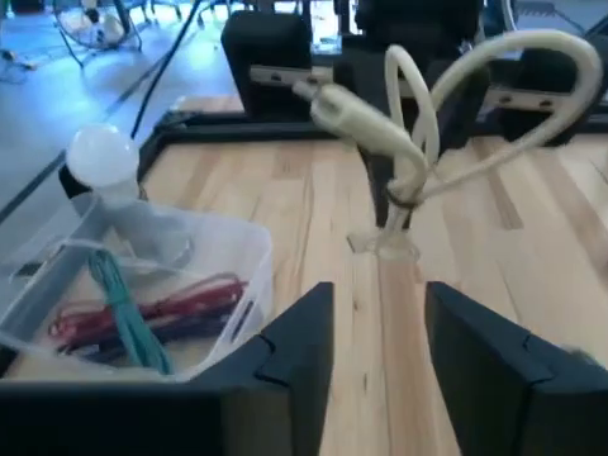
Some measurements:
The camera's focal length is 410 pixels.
The spot at pixel (198, 183) appears at a camera distance of 0.577 m.
Measured in 3D, the distance from the spot at pixel (583, 143) to the spot at pixel (109, 55) is 4.308 m.
Between the spot at pixel (81, 400) and the spot at pixel (322, 322), the one that comes first in depth is the spot at pixel (81, 400).
Of the spot at pixel (109, 55) and the spot at pixel (462, 411), the lower depth value goes to the spot at pixel (462, 411).
Comparing the spot at pixel (583, 143) and the spot at pixel (39, 34), the more distant object is the spot at pixel (39, 34).
A string stretched from the spot at pixel (39, 34) to the spot at pixel (322, 322) would measure 5.235 m.
